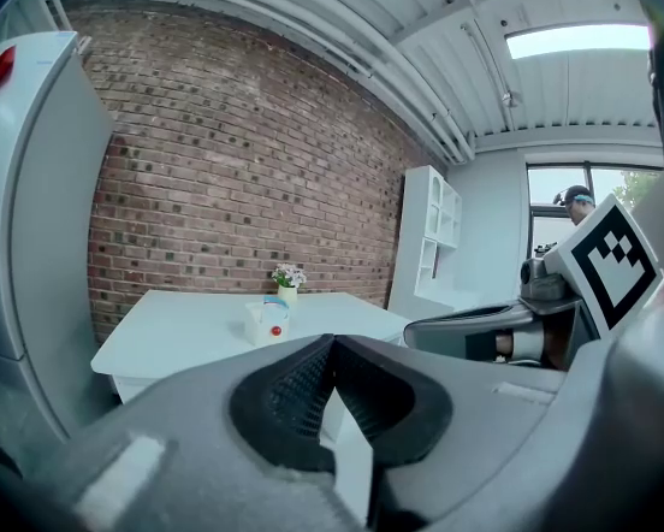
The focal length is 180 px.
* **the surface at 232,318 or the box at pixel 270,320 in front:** box at pixel 270,320
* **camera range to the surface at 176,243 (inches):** 27
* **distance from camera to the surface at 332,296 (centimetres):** 118
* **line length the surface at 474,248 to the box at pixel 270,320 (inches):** 96
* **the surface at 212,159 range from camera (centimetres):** 71
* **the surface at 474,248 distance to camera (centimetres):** 193
